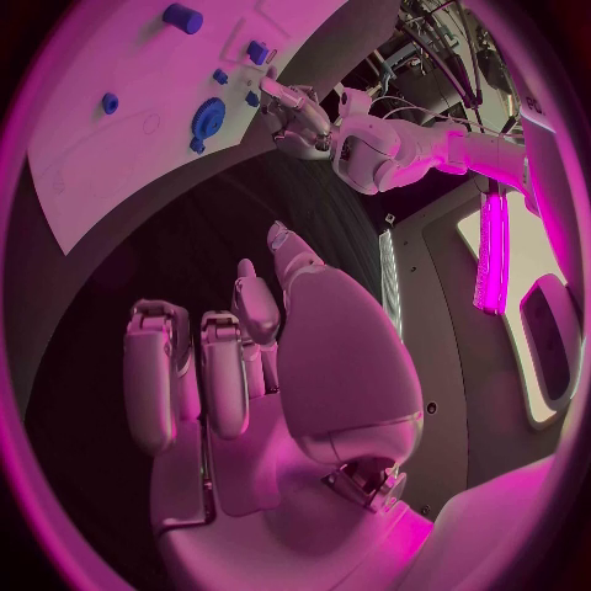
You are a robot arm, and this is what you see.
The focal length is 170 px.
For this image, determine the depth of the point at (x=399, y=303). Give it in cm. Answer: 170.7 centimeters
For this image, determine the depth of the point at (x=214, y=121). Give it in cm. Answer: 19.1 centimeters
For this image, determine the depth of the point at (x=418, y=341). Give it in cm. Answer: 131.2 centimeters
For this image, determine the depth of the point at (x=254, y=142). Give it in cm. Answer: 43.8 centimeters
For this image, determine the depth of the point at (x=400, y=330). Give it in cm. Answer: 149.8 centimeters
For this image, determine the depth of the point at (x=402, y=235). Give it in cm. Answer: 224.3 centimeters
